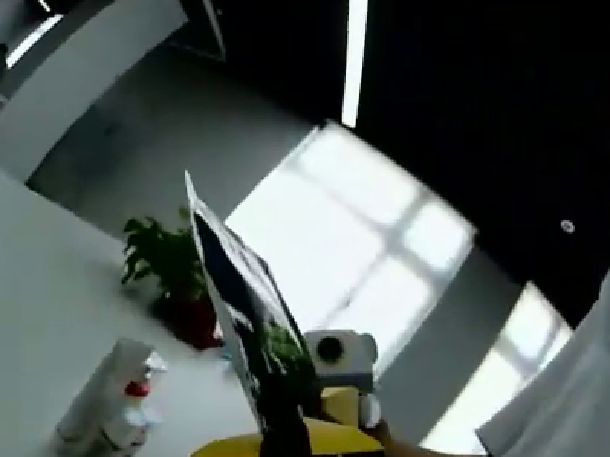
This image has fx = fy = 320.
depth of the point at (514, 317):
231 cm
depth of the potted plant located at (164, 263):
97 cm
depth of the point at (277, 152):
288 cm
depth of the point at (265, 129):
296 cm
